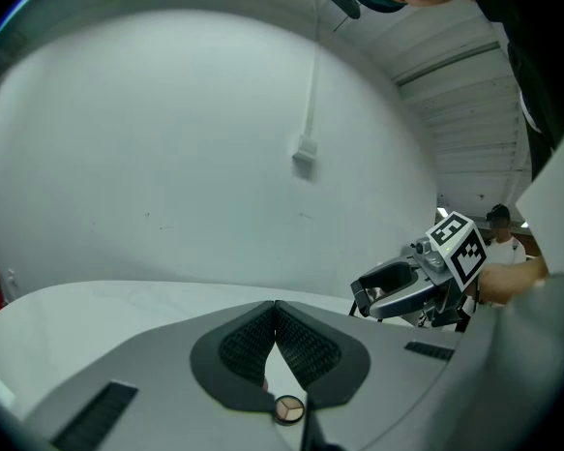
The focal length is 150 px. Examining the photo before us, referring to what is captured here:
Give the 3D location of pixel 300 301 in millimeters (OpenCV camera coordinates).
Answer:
(71, 285, 509)

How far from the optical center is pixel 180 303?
1.084ft

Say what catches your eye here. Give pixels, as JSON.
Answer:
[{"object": "round compact", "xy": [285, 409]}]

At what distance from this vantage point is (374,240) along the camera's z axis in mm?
838

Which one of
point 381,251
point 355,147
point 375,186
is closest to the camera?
point 355,147

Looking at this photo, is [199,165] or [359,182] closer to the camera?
[199,165]

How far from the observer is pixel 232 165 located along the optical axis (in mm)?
495

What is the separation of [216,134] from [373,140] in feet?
2.964

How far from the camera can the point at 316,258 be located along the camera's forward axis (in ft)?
2.204

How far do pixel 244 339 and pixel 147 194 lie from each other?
1.895 ft

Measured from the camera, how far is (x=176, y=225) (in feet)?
1.442

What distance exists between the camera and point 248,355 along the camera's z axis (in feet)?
0.208

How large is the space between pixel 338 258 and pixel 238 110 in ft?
2.668

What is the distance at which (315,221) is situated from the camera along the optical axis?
2.133 ft

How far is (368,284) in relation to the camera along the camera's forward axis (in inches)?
9.49

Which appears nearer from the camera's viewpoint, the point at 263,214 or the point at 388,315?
the point at 388,315

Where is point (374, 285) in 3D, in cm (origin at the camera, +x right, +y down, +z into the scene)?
(17.5, 11.2, 23.8)

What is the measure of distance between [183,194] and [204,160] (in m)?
0.141
